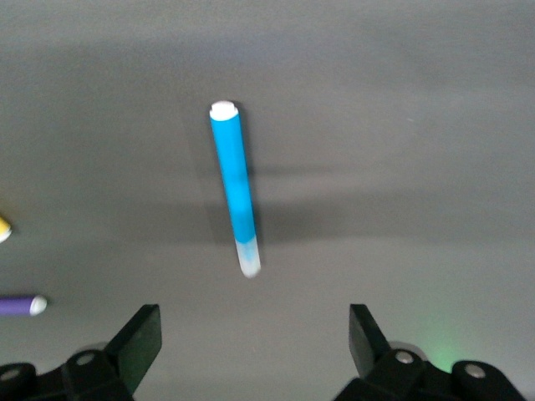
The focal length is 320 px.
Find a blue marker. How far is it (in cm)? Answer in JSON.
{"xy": [235, 186], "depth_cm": 20.0}
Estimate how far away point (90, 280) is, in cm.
28.9
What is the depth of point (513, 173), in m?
0.195
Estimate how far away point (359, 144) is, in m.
0.190
